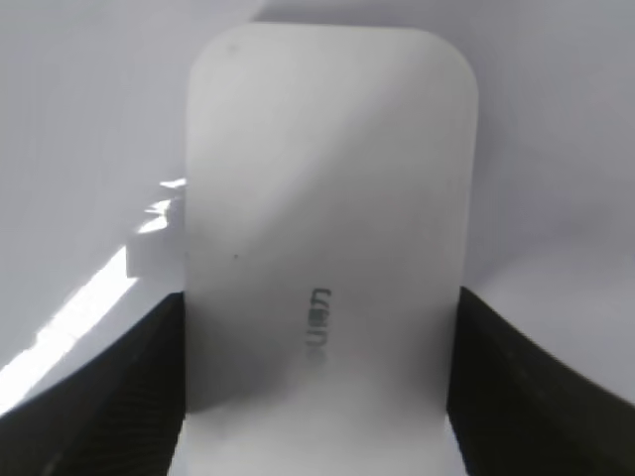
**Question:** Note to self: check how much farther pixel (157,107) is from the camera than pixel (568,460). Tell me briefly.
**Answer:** Around 6.6 cm deeper.

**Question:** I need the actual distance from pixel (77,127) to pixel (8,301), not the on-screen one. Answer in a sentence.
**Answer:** I get 5.5 cm.

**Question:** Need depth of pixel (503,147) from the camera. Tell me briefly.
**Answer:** Approximately 13.9 cm.

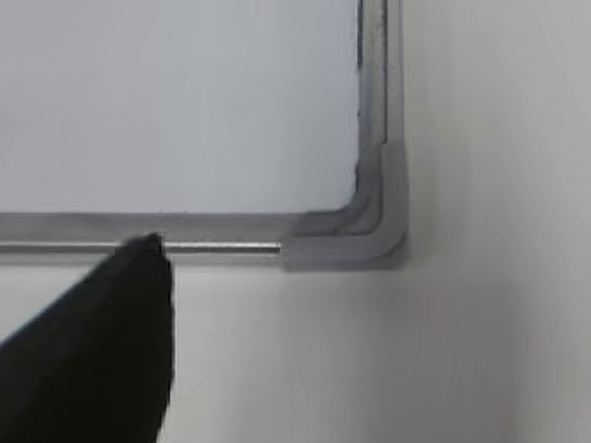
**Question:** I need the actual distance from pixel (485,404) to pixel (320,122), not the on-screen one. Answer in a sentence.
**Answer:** I get 12.2 cm.

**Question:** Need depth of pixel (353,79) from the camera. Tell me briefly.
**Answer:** Approximately 33.7 cm.

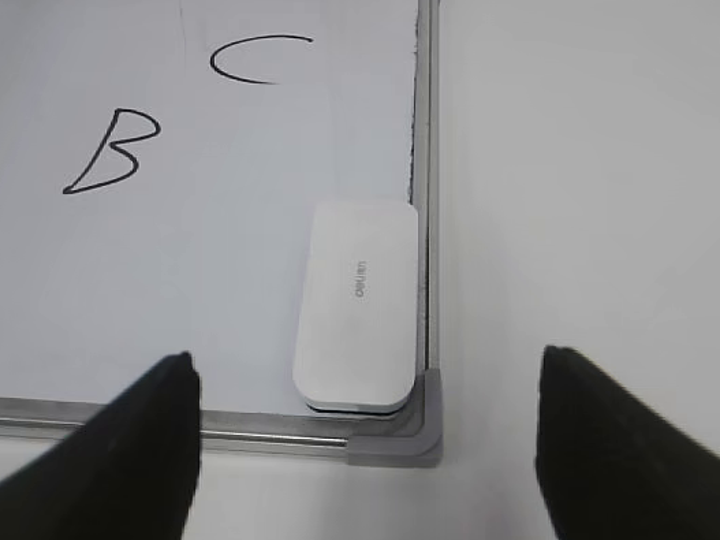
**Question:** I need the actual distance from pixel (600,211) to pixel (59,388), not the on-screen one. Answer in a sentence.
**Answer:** I get 33.8 cm.

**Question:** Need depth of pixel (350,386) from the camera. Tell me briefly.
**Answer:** Approximately 33.3 cm.

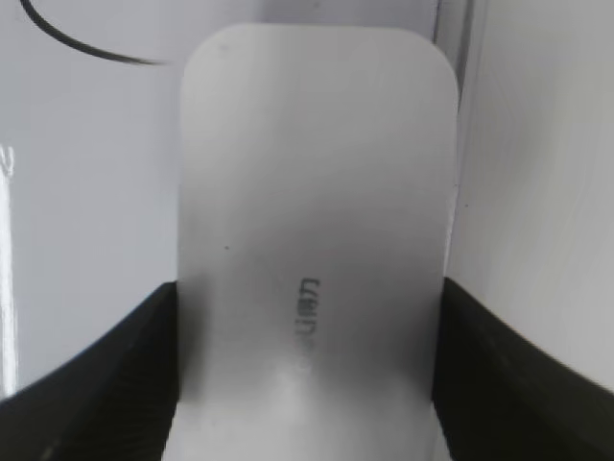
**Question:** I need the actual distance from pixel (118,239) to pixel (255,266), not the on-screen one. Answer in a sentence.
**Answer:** I get 12.0 cm.

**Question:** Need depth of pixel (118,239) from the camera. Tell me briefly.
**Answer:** Approximately 20.1 cm.

